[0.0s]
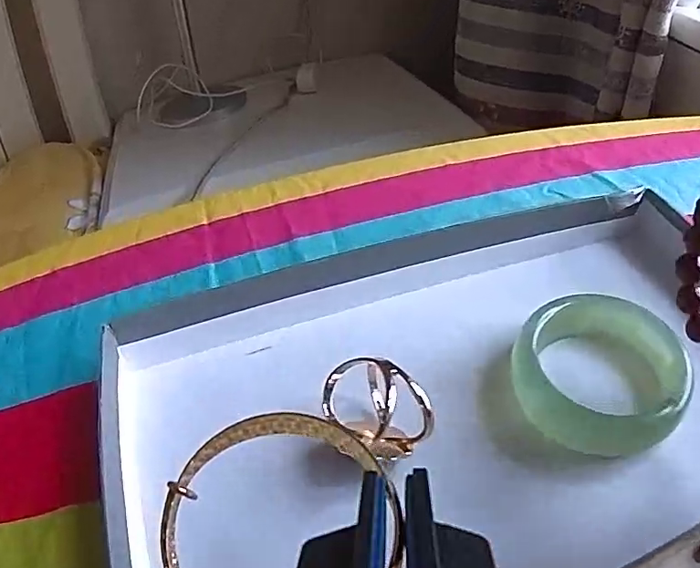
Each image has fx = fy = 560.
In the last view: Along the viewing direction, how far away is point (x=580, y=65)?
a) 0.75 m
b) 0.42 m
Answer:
a
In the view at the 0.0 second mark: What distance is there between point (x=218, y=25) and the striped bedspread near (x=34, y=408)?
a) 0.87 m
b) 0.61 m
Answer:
a
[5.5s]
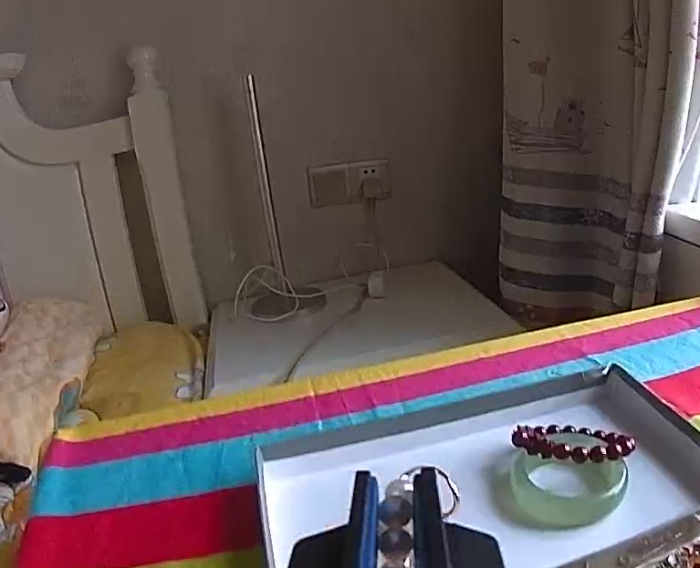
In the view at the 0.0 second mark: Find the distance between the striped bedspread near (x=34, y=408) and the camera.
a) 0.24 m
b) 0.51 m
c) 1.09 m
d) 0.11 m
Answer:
a
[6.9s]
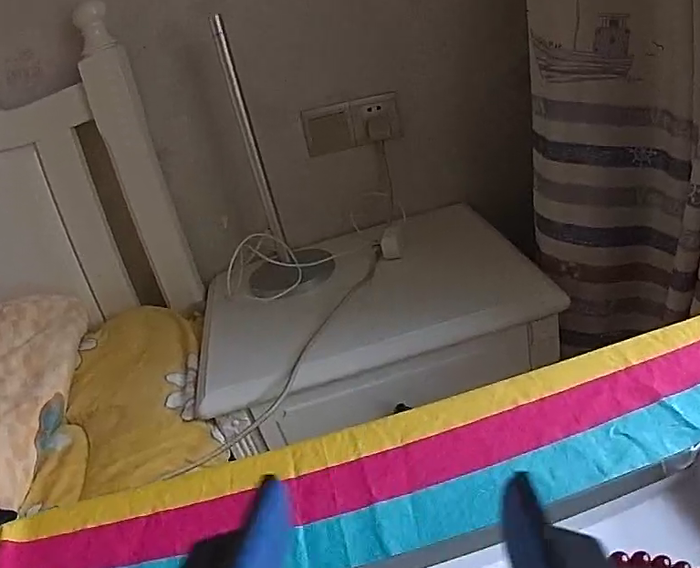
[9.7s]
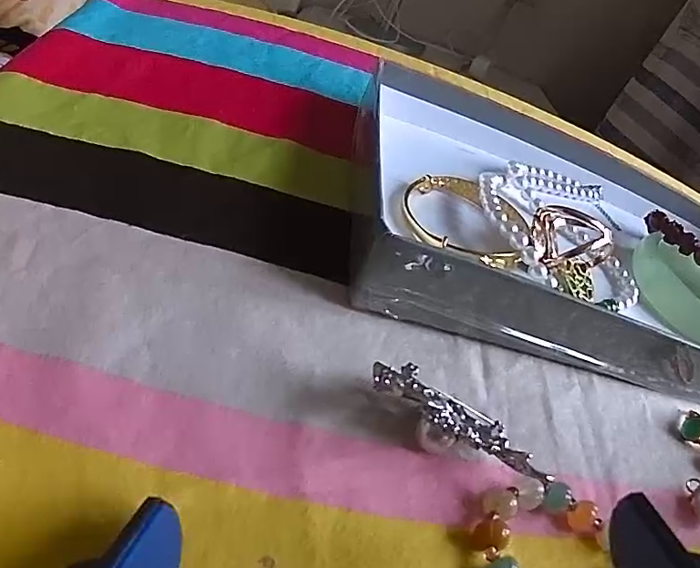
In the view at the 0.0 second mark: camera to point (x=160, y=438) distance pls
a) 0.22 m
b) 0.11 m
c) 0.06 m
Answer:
a
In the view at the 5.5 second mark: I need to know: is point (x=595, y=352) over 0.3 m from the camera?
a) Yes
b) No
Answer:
a
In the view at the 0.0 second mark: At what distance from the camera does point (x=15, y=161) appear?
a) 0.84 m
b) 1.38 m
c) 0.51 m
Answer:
a
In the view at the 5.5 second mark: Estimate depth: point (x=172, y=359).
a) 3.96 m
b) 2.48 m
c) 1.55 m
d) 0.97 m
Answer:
d
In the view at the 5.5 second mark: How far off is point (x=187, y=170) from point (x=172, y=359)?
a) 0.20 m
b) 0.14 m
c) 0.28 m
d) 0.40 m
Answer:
d
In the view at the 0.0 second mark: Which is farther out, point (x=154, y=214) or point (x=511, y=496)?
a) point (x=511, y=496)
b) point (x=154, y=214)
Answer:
b
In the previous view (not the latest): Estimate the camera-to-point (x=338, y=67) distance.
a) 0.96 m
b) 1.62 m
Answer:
a
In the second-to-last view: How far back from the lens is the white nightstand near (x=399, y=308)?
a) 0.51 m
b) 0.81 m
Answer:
b
